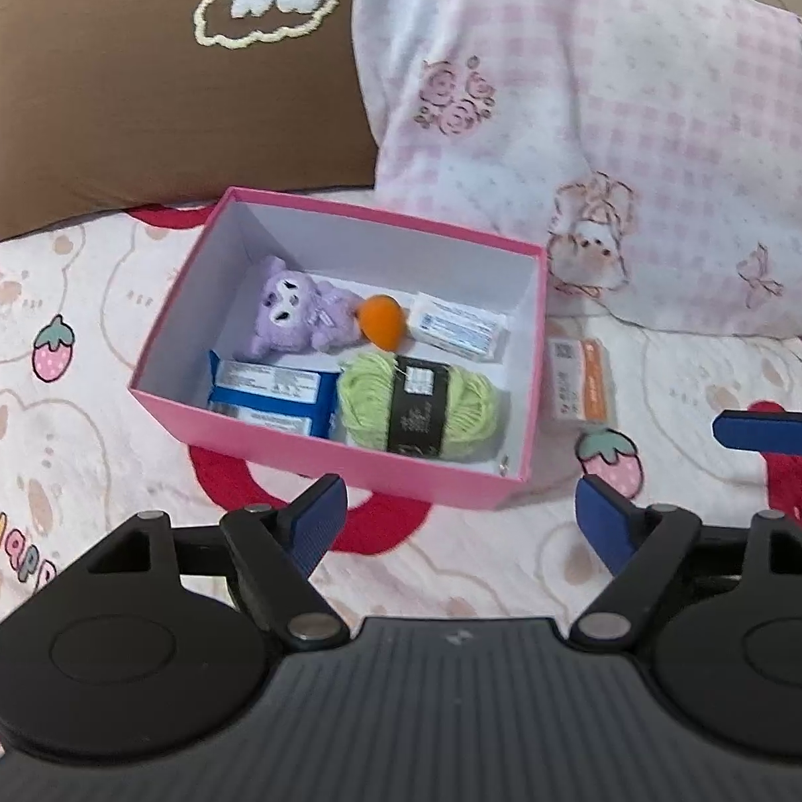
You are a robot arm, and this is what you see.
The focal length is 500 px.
Where would you grab the orange-and-white carton seen at (x=579, y=380), its right or left side, to pull it in toward the middle of the image? Return JSON.

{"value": "left"}

Mirror the photo across its vertical centre line. From the white packet seen at (x=457, y=326), which way is the blue packet seen at (x=269, y=393) now, right or left? Return JSON.

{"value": "right"}

